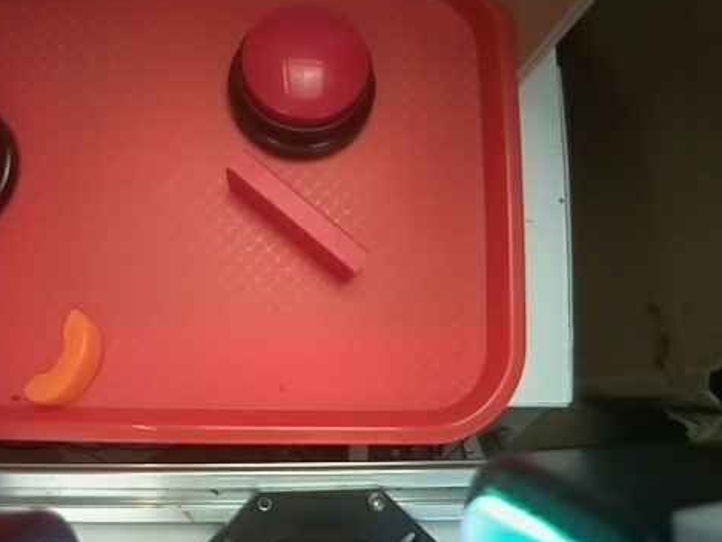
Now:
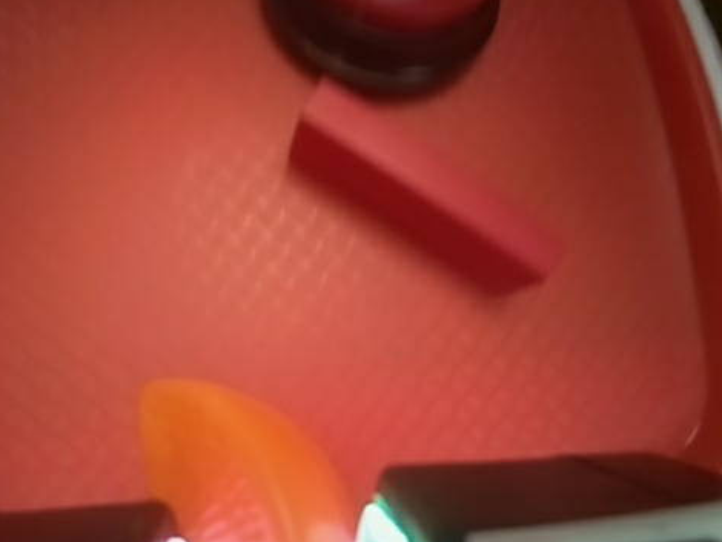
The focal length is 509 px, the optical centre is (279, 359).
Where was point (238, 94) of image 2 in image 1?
[209, 140]
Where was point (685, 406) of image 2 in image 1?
[467, 365]
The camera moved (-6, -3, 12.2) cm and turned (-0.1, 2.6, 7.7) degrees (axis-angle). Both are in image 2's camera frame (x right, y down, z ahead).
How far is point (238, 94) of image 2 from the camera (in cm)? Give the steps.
In image 1: (209, 140)
Lens distortion: small
With the camera's turn undone = (209, 140) rotated by (0.1, -2.6, -7.7) degrees = (156, 150)
Parallax in x = 156 - 238 = -82 px
Pixels from centre = 156 - 279 = -123 px
Depth = (focal length · move right - pixels from centre · move ahead) / parallax = (509 · (-6) - (-123) · 12.2) / (-82) = (-3054 - (-1500.6)) / (-82) = -1553.4 / (-82) = 18.9 cm
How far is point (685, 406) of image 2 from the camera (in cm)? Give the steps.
In image 1: (467, 365)
Lens distortion: too large to triangulate
Depth by eye ≈ 18.7 cm
